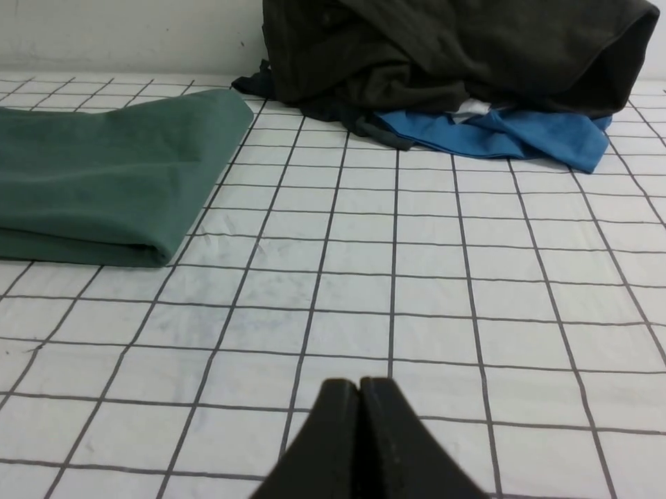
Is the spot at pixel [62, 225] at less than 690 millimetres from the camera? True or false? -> True
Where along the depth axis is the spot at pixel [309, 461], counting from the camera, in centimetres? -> 8.4 centimetres
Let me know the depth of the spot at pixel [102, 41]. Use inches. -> 29.0 inches
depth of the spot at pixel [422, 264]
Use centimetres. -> 41.5 centimetres
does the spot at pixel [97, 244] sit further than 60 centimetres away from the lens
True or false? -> False
